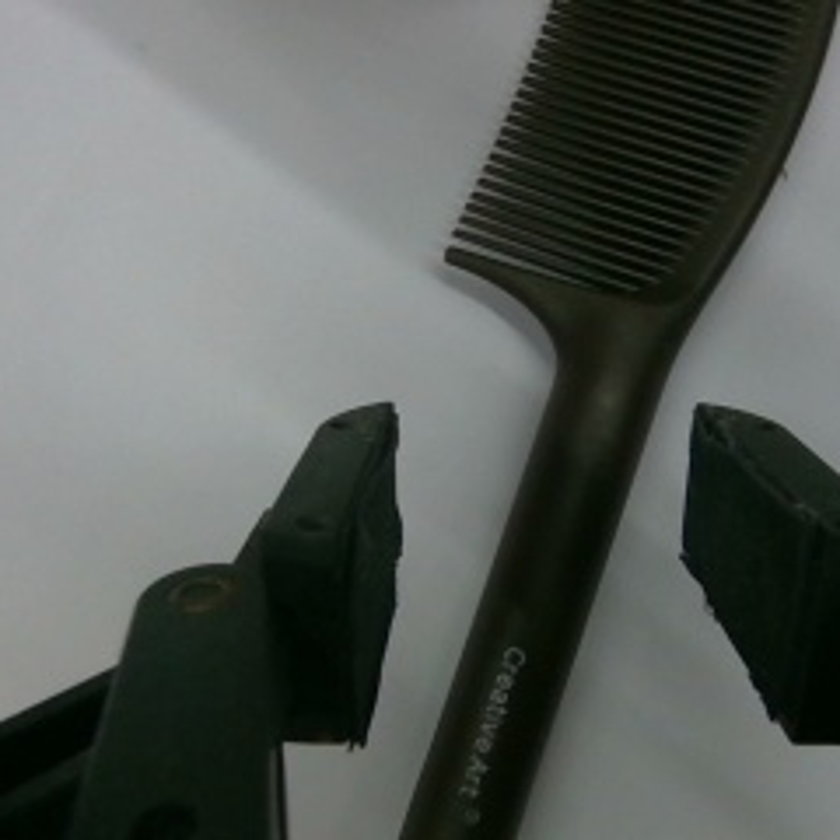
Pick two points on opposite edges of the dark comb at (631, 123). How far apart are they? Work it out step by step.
Actual size ≈ 4.9 cm
Edges: (525, 78), (769, 183)
Apparent size = √((769 − 525)² + (183 − 78)²) = 266 px
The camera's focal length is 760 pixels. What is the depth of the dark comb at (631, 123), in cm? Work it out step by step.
Distance = focal length × actual size / apparent size = 760 × 4.9 / 266 = 14.0 cm
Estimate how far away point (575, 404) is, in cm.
13.0
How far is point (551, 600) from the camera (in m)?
0.126
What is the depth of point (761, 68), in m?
0.137
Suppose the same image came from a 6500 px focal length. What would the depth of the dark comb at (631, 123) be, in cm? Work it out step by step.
Distance = focal length × actual size / apparent size = 6500 × 4.9 / 266 = 119.7 cm
